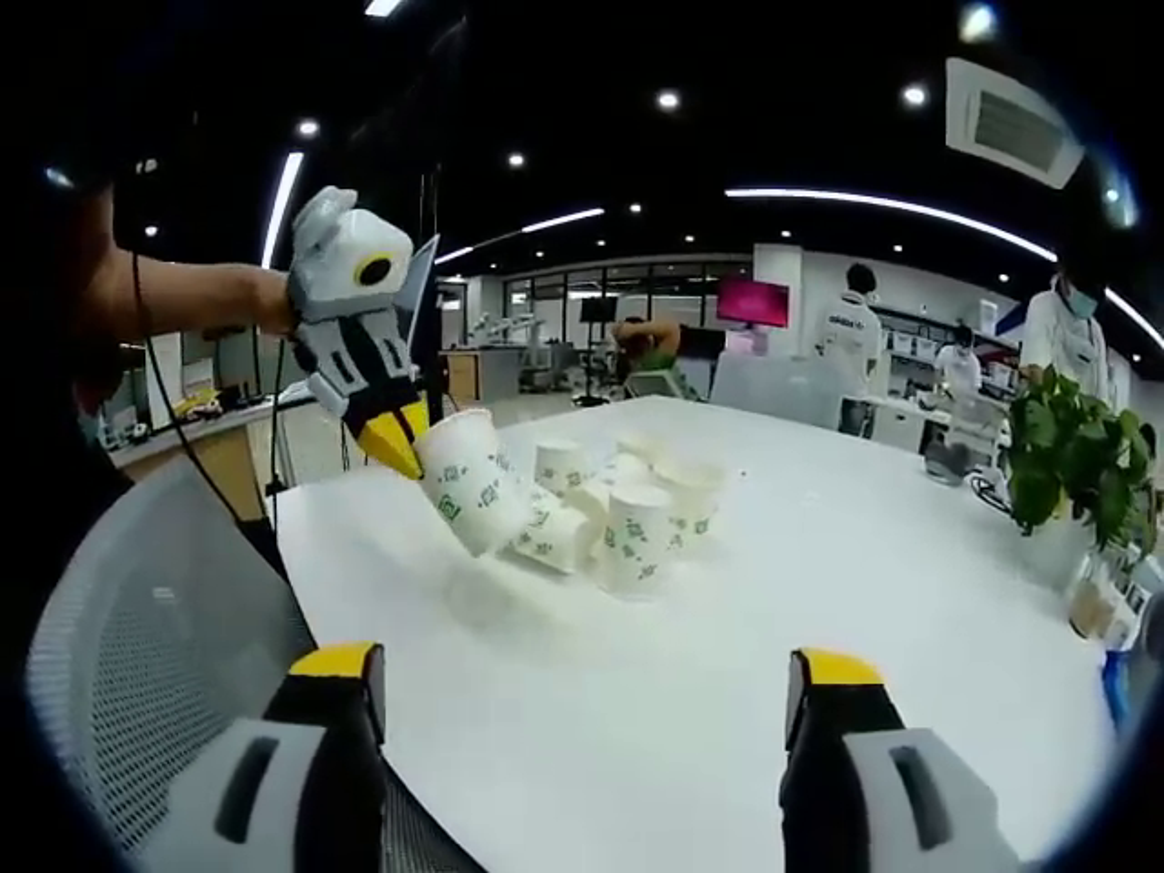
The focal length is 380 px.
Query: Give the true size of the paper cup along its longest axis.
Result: about 8.9 centimeters
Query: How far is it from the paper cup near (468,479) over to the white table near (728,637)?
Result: about 22.1 centimeters
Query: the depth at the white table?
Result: about 25.7 centimeters
